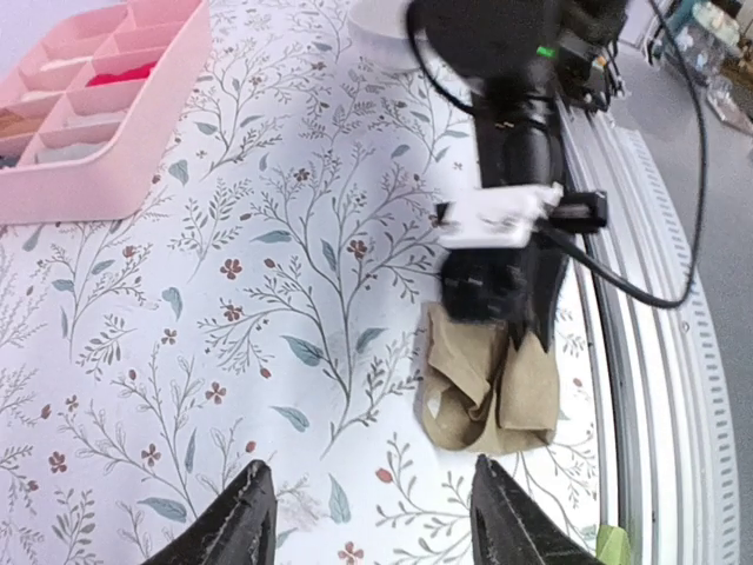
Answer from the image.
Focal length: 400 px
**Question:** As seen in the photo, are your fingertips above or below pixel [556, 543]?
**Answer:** The fingertips appear above pixel [556, 543] in the photo.

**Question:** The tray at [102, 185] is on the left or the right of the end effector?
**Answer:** From the hand's current position, the tray at [102, 185] is to the left.

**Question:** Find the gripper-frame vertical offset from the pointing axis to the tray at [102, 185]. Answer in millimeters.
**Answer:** For the arm to point straight at the tray at [102, 185], its up/down shift in the gripper's own frame is 42 millimeters up.

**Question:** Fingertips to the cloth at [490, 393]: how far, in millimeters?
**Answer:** The Euclidean distance from the gripper fingertips to the cloth at [490, 393] is 167 millimeters.

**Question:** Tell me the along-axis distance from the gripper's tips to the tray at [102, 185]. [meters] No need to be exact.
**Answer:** In the gripper's forward direction, the gap from the tips to the tray at [102, 185] measures 0.19 meters.

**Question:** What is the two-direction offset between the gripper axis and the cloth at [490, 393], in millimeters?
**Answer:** The sideways and vertical offset from the gripper's axis to the cloth at [490, 393] is 74 millimeters right and 84 millimeters down.

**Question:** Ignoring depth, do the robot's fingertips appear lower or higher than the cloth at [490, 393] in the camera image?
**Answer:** In the camera image, the robot's fingertips appear lower than the cloth at [490, 393].

